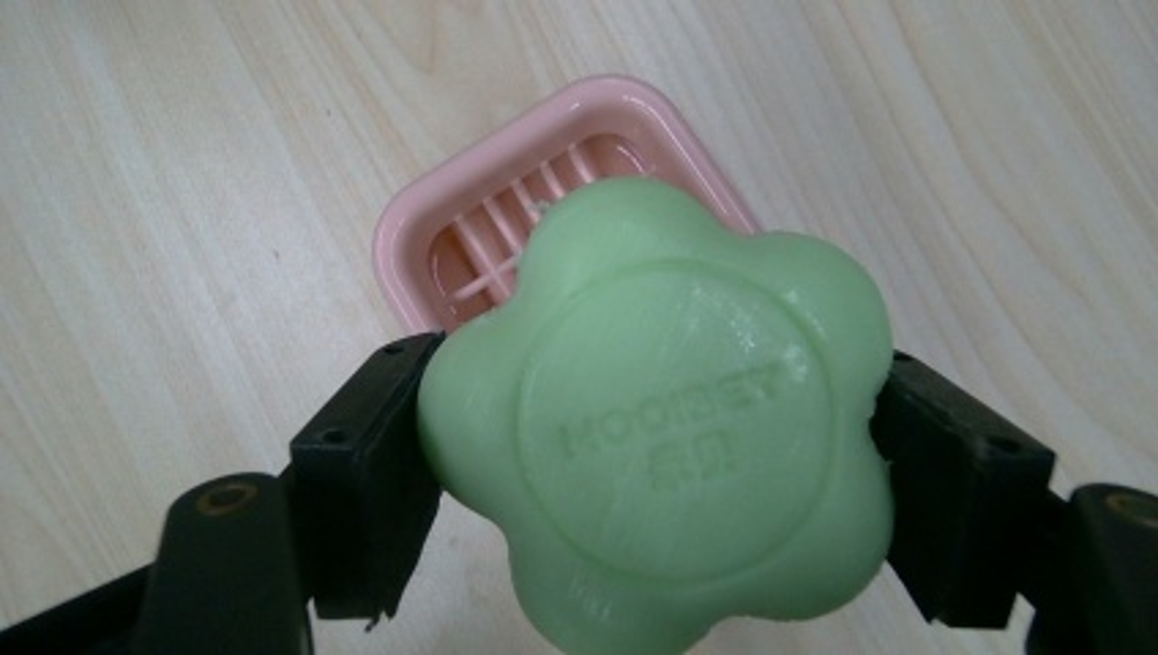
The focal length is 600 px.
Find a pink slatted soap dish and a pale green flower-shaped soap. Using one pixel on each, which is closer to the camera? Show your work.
Pink slatted soap dish: at (452, 233), depth ≈ 15.4 cm
Pale green flower-shaped soap: at (654, 432), depth ≈ 6.8 cm
Depths: 6.8 < 15.4
Closer to the camera: pale green flower-shaped soap
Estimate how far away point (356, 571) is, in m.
0.069
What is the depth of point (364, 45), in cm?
17.9
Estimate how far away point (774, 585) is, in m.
0.070
